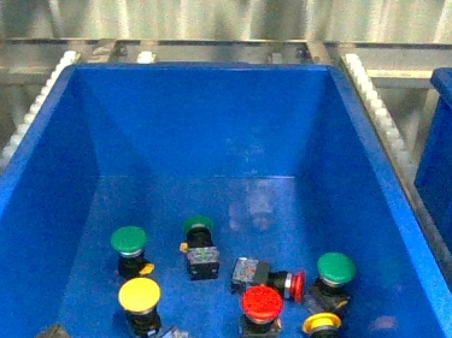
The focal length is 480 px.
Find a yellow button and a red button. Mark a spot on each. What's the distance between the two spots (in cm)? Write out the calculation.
Yellow button: pixel (141, 292), depth ~ 46.3 cm
Red button: pixel (262, 302), depth ~ 45.5 cm
Gap in the image plane ~ 11.5 cm
Depth gap = 46.3 - 45.5 = 0.8 cm
Straight-line distance = sqrt(gap in the image plane**2 + depth gap**2) = sqrt(11.5**2 + 0.8**2) = 11.5 cm
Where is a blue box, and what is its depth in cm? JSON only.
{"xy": [268, 150], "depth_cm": 72.3}
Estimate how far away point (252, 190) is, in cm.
71.5
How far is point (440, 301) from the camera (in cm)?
33.0
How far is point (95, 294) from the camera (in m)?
0.552
